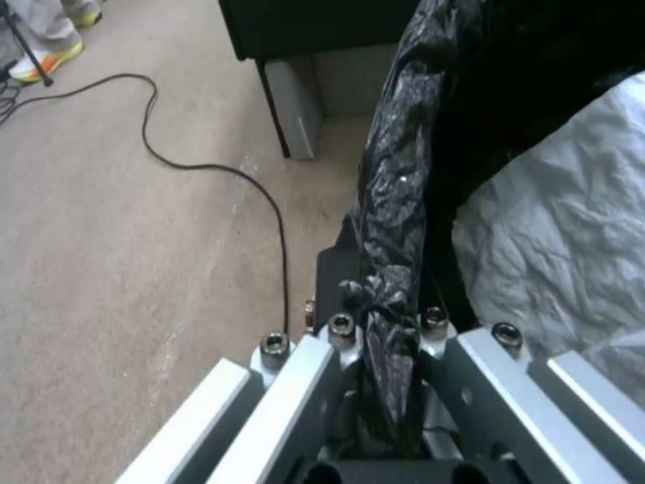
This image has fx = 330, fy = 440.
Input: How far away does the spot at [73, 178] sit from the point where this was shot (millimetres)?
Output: Maybe 832 millimetres.
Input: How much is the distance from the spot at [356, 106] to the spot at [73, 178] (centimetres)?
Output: That's roughly 73.0 centimetres.
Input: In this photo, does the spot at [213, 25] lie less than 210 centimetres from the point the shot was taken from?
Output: yes
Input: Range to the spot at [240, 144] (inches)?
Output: Close to 29.7 inches.
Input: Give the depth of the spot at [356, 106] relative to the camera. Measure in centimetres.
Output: 70.5 centimetres, roughly.
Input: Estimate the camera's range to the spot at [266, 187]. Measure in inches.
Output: Approximately 26.0 inches.
